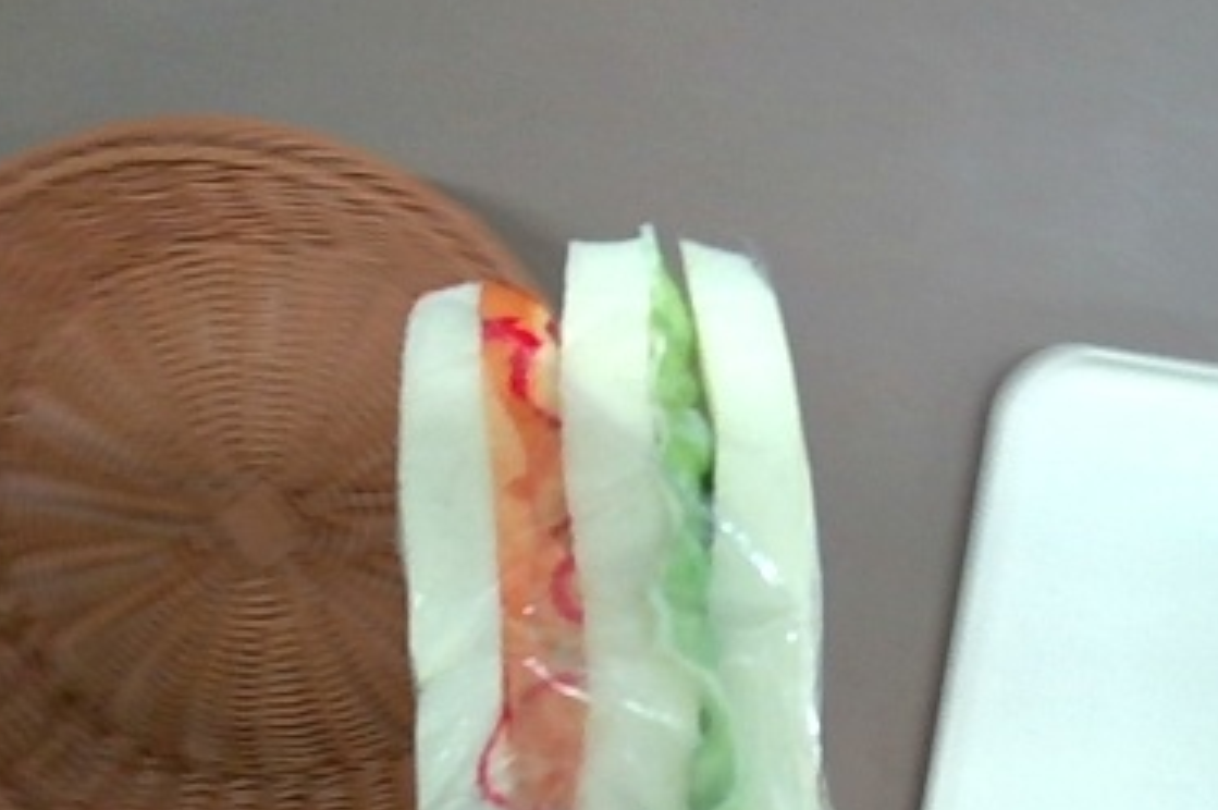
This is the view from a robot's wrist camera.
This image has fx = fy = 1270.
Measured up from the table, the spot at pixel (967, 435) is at 0cm.
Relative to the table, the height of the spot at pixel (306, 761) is 2cm.
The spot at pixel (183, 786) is 2cm above the table.
